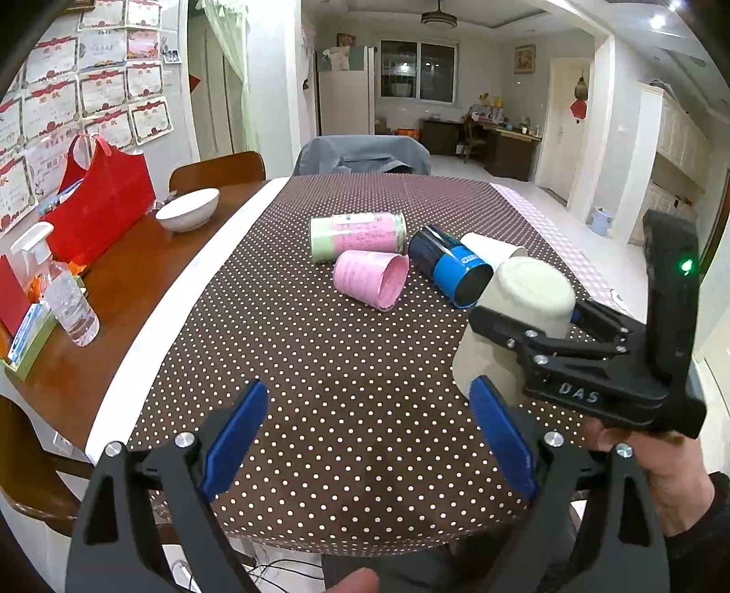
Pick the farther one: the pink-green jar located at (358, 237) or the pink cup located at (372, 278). pink-green jar
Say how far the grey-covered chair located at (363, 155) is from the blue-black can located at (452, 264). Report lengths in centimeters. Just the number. 82.6
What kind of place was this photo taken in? It was taken indoors, in what looks like a home with a dining table.
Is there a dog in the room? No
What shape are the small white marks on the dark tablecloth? Round dots
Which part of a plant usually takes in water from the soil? The roots
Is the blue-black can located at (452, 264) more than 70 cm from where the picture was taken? no
